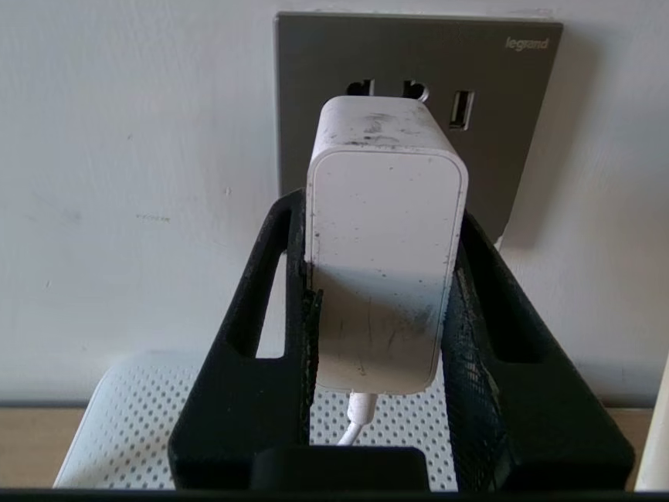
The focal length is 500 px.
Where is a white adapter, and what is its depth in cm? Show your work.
Pixel: (388, 178)
Edge pixels: (306, 237), (455, 252)
Apparent span = √((455 − 306)² + (252 − 237)²) = 150 px
Actual span ≈ 2.9 cm
Distance = focal length × actual span / apparent span = 500 × 2.9 / 150 = 9.7 cm
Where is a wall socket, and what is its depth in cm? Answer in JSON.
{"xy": [467, 64], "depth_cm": 16.4}
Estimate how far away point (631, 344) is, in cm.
25.0
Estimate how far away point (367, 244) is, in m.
0.098
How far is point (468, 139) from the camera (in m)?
0.179
